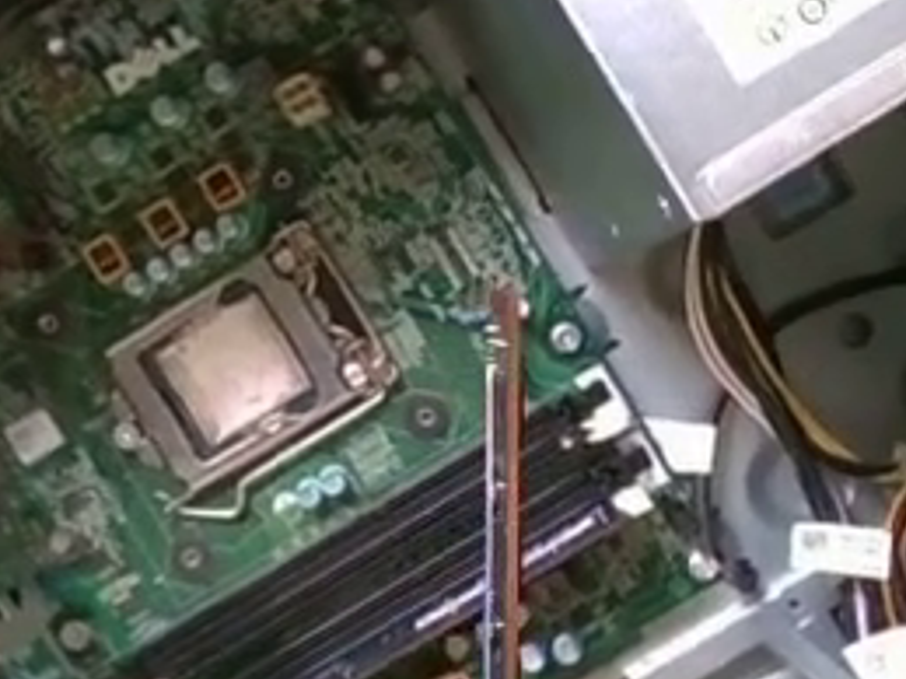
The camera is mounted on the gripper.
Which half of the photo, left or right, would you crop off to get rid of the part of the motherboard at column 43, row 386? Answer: left
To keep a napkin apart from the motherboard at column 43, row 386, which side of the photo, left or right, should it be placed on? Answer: right
